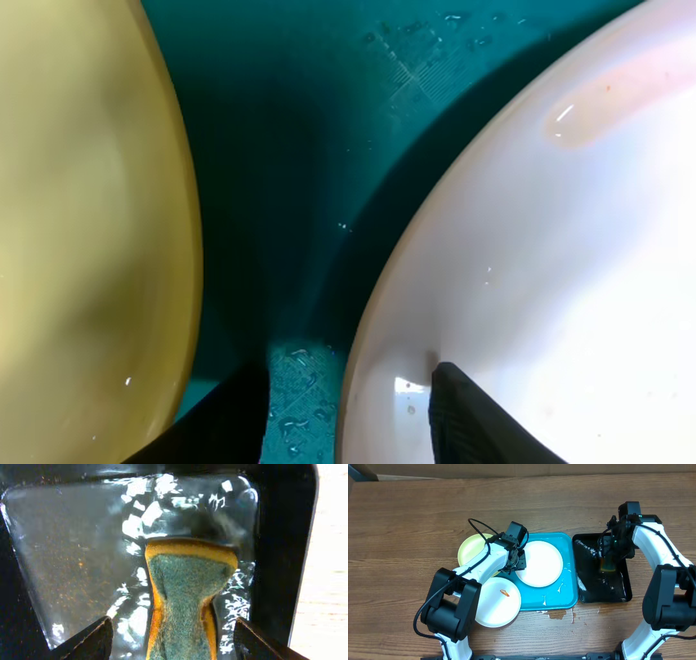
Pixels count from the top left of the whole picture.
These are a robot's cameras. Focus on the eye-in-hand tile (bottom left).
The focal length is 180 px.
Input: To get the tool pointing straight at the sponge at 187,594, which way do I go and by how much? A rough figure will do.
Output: Right by 1 cm / up by 1 cm.
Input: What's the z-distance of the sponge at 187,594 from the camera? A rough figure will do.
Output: 10 cm.
